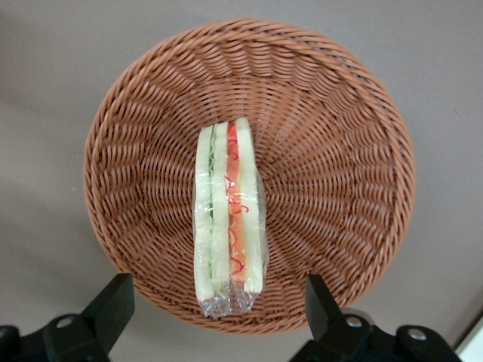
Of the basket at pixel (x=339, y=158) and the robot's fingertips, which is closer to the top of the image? The basket at pixel (x=339, y=158).
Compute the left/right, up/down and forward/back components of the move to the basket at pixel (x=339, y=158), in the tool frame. Right 10.7 cm, then up 5.7 cm, then forward 13.2 cm.
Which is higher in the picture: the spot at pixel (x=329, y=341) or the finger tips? The finger tips.
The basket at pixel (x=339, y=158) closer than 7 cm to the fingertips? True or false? False.
